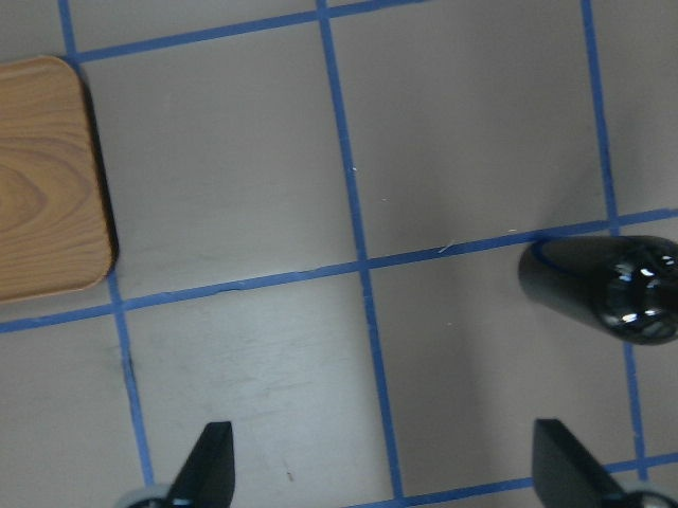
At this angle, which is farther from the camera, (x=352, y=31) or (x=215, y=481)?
(x=352, y=31)

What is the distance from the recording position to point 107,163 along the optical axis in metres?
0.469

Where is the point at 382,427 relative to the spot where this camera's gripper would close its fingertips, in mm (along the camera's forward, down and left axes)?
(321, 113, -27)

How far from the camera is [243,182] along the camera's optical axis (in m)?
0.469

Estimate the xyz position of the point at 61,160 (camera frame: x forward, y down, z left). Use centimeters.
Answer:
(46.6, -8.9, 26.9)

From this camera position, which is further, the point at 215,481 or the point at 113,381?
the point at 113,381

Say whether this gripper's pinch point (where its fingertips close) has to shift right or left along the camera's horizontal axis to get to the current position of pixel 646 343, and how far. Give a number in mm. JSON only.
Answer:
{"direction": "right", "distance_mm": 188}

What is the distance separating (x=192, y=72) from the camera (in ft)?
1.522

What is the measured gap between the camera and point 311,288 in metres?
0.474

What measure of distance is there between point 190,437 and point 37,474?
0.524 feet

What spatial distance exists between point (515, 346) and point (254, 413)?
0.263m

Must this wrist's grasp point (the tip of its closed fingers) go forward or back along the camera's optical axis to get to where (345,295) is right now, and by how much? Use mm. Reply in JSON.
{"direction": "forward", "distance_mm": 314}

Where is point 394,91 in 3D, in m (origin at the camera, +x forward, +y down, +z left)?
(0.463, -0.153, -0.048)

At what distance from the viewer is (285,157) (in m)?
0.468

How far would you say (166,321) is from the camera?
0.477m

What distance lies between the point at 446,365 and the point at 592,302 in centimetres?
17.9

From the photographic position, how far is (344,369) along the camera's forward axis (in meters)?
0.479

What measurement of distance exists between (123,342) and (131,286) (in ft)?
0.184

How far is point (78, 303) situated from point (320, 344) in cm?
23.9

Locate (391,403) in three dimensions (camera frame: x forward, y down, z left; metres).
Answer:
(0.480, 0.148, -0.047)

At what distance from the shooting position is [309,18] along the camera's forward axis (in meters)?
0.460

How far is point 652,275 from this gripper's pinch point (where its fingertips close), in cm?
24.2

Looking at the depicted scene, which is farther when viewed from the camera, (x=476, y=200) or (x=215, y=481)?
(x=476, y=200)

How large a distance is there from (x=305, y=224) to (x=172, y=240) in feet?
0.426

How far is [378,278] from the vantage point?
47.3 centimetres
